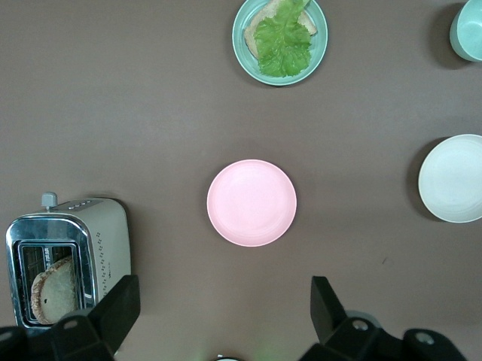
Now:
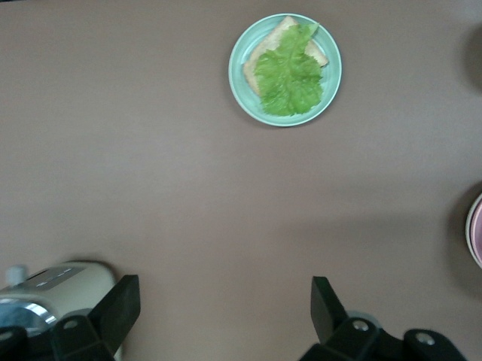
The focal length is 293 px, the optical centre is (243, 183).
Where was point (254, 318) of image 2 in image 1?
[245, 248]
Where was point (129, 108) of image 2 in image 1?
[142, 64]
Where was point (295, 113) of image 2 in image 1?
[287, 75]
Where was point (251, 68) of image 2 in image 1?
[251, 33]
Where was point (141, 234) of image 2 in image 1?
[150, 175]
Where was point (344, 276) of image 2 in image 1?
[320, 215]
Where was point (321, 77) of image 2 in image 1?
[310, 44]
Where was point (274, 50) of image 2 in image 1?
[272, 17]
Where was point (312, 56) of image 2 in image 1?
[304, 25]
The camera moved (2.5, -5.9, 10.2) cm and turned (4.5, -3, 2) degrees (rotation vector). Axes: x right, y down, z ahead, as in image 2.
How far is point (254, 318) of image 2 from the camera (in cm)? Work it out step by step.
Match in image 1: (245, 248)
Lens distortion: small
Without the rotation = (245, 248) rotated by (-4.5, 3, -2) degrees = (263, 272)
Disparity in y = 272 - 318 = -46 px
Pixels from centre = 272 - 183 = 89 px
Depth = (focal length · move down - pixels from centre · move ahead) / disparity = (293 · (-5.9) - 89 · 10.2) / (-46) = (-1728.7 - 907.8) / (-46) = -2636.5 / (-46) = 57.3 cm
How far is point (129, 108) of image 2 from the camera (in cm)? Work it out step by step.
Match in image 1: (142, 64)
Lens distortion: small
Without the rotation = (142, 64) rotated by (-4.5, 3, -2) degrees = (158, 95)
Disparity in x = 158 - 129 = 29 px
Pixels from centre = 158 - 243 = -85 px
Depth = (focal length · move right - pixels from centre · move ahead) / disparity = (293 · 2.5 - (-85) · 10.2) / 29 = (732.5 - (-867)) / 29 = 1599.5 / 29 = 55.2 cm
